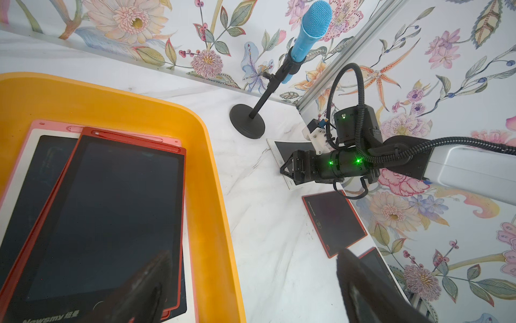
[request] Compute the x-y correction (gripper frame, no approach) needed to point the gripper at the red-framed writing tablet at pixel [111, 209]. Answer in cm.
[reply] The gripper should go 17.8 cm left and 6.6 cm down.
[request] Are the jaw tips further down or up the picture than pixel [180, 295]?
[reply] In the picture, the jaw tips appear further up.
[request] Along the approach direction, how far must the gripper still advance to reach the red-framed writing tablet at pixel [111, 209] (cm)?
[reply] It's 11.0 cm.
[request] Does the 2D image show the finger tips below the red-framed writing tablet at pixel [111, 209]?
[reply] Yes.
